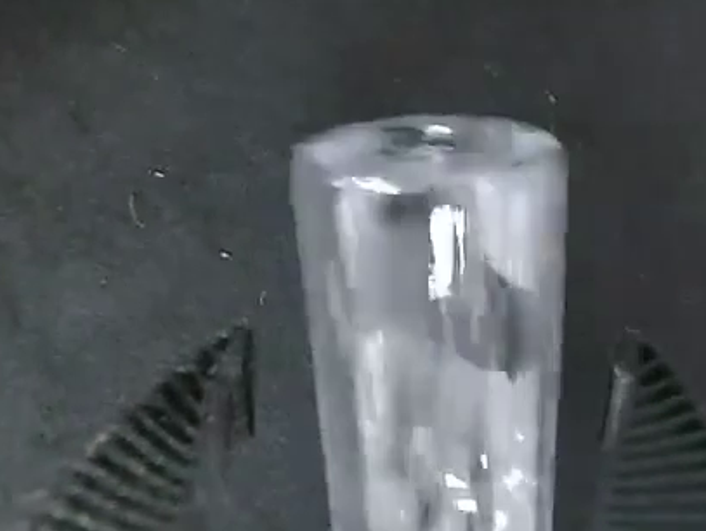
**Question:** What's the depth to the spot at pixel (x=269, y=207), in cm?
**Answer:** approx. 16.6 centimetres

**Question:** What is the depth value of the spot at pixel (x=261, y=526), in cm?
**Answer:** approx. 18.2 centimetres

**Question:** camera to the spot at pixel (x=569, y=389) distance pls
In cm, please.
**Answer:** approx. 17.3 centimetres

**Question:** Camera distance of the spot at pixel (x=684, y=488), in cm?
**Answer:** approx. 9.5 centimetres

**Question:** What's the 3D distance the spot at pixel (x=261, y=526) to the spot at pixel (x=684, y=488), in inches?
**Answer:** approx. 4.4 inches

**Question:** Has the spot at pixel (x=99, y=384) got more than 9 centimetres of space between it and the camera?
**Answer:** yes

